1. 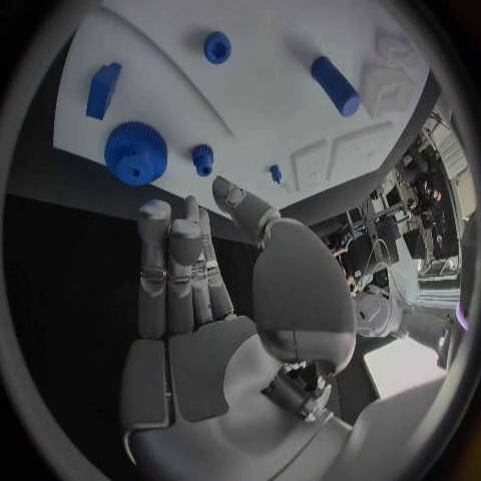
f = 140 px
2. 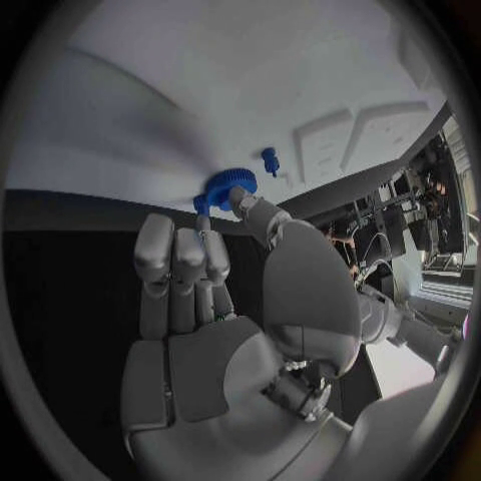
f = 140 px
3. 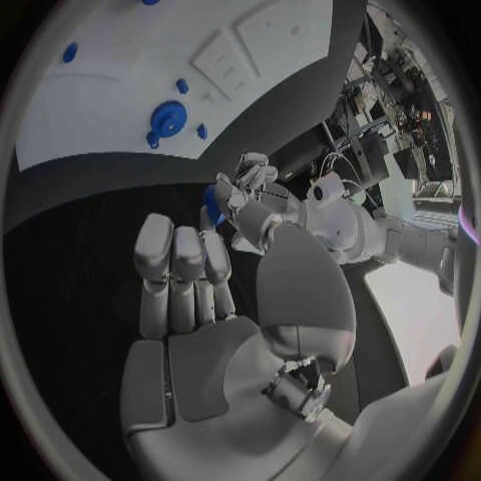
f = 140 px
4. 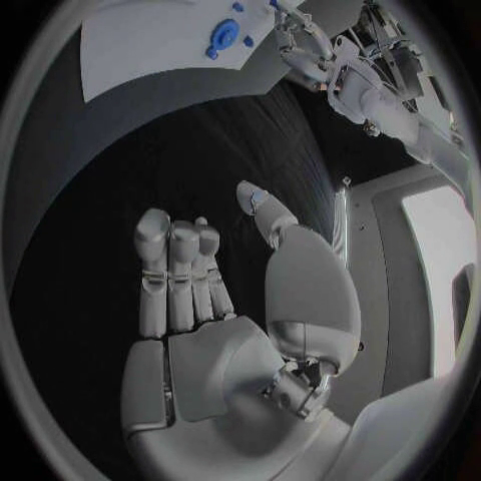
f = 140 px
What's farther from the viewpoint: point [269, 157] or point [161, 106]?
Point [269, 157].

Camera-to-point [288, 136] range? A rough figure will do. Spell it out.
One hundred thirty-four centimetres.

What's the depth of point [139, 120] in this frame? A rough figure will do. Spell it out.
Twenty-one centimetres.

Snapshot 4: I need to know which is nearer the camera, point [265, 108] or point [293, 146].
Point [265, 108].

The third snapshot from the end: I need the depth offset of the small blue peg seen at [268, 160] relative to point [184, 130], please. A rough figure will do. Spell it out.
Four centimetres.

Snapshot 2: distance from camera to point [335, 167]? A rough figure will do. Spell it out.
Fifteen centimetres.

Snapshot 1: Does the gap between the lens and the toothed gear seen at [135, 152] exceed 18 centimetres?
No.

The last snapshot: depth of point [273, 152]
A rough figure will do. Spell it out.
One hundred seven centimetres.

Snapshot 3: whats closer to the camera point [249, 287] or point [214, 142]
Point [214, 142].

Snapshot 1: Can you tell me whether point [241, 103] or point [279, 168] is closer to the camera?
Point [241, 103].

